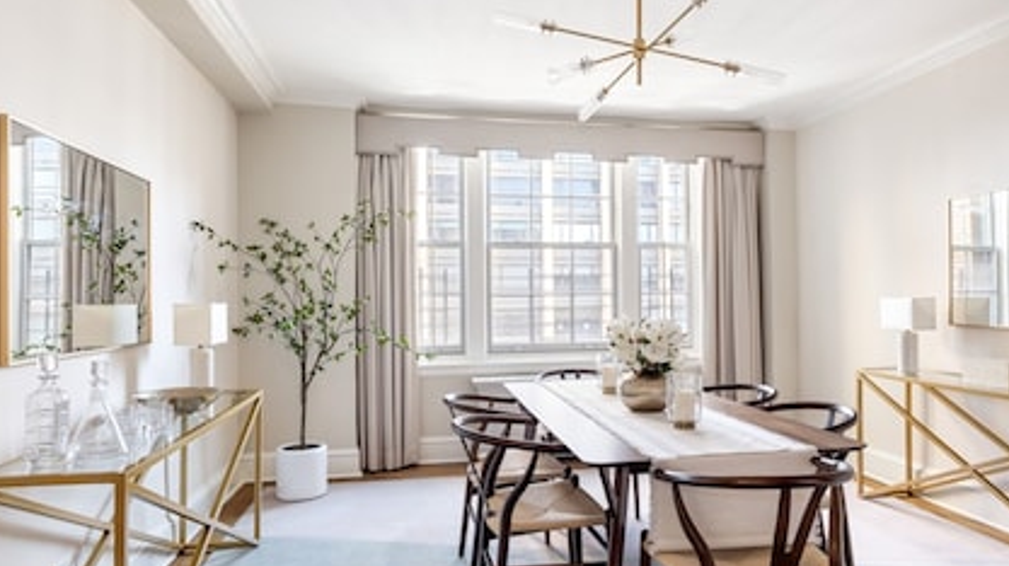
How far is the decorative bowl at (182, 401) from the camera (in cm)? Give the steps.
Endpoints: (135, 398), (217, 398)
Real span ≈ 35.9 cm
Apparent span = 217 − 135 = 82 px
Focal length ≈ 730 px
Depth = focal length × real span ÷ apparent span = 730 × 35.9 ÷ 82 = 319.6 cm
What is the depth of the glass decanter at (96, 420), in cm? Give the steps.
Endpoints: (98, 357), (98, 467)
Real span ≈ 32.1 cm
Apparent span = 467 − 357 = 110 px
Depth = focal length × real span ÷ apparent span = 730 × 32.1 ÷ 110 = 213.0 cm
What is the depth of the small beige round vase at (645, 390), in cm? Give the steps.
Endpoints: (618, 393), (666, 393)
Real span ≈ 20.0 cm
Apparent span = 666 − 618 = 48 px
Depth = focal length × real span ÷ apparent span = 730 × 20.0 ÷ 48 = 304.2 cm
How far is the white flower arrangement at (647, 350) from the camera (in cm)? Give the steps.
Endpoints: (607, 343), (688, 343)
Real span ≈ 33.9 cm
Apparent span = 688 − 607 = 81 px
Depth = focal length × real span ÷ apparent span = 730 × 33.9 ÷ 81 = 305.5 cm
